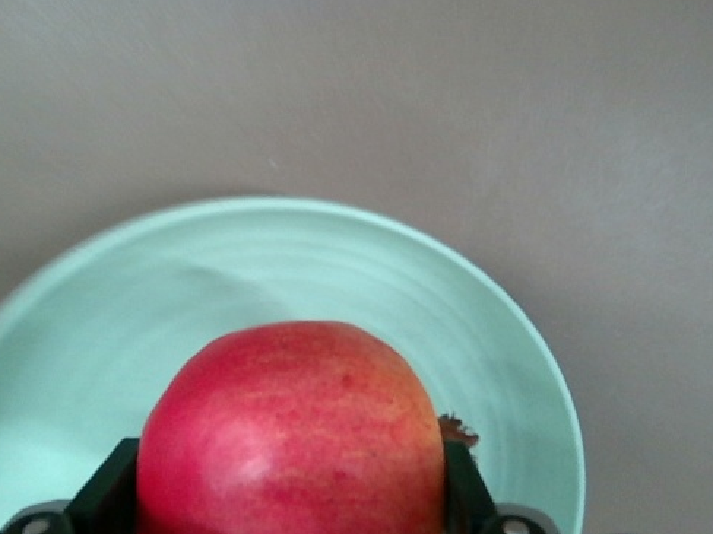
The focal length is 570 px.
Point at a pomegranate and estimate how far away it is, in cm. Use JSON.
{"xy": [291, 470], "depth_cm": 11.7}
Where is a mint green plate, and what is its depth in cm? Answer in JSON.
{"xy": [63, 372], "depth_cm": 19.3}
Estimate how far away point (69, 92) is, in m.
0.192
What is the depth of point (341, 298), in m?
0.202
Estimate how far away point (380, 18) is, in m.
0.197
